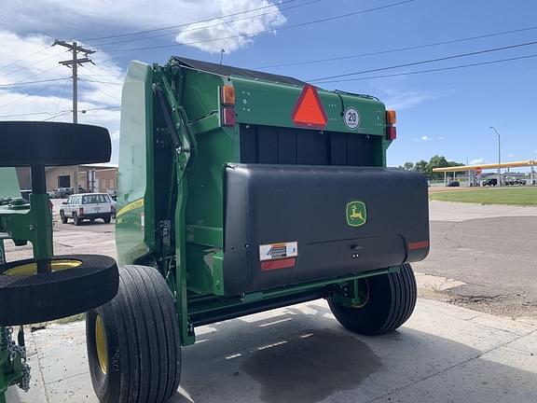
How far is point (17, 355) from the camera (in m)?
2.729
